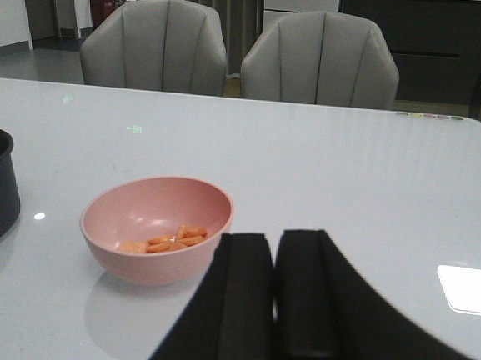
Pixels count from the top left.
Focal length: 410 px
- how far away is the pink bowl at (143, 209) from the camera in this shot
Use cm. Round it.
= 43
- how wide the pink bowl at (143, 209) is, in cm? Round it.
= 12
